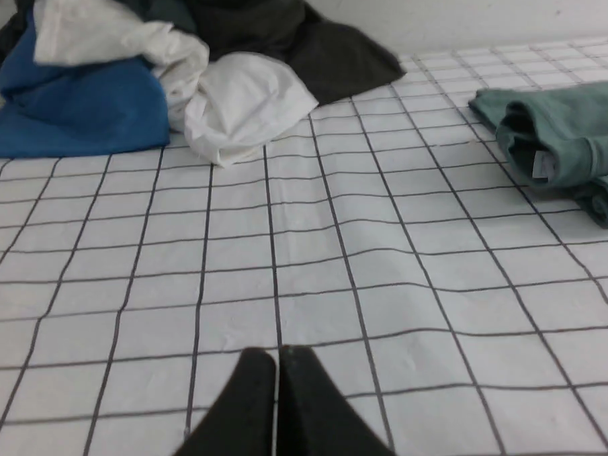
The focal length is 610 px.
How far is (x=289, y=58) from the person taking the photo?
0.628 metres

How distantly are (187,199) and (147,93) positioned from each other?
146 millimetres

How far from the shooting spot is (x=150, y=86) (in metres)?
0.566

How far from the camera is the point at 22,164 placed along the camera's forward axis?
54.5cm

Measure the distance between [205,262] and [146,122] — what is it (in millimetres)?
216

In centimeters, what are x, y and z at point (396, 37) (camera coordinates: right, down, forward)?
(11.4, -23.6, 76.8)

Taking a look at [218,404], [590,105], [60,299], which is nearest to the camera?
[218,404]

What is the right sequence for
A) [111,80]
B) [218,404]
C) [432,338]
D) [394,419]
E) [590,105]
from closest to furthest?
[218,404] < [394,419] < [432,338] < [590,105] < [111,80]

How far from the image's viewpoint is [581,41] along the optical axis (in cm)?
75.1

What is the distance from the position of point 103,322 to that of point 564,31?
695 mm

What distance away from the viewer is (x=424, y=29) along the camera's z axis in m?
0.769

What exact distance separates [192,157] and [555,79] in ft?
1.272

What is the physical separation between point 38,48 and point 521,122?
0.440m

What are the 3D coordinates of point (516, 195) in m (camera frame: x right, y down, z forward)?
(0.156, -0.024, 0.458)

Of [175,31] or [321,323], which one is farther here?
[175,31]

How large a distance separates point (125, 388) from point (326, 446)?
25.9cm

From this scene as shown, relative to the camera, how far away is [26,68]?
0.609 metres

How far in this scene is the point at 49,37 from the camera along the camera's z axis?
22.65 inches

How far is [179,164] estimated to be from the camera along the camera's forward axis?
53.3 centimetres

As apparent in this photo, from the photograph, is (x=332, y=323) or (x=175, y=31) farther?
(x=175, y=31)

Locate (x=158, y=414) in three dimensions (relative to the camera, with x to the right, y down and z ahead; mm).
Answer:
(-72, 93, 298)

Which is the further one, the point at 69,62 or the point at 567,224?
the point at 69,62

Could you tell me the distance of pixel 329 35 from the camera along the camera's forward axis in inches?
25.63
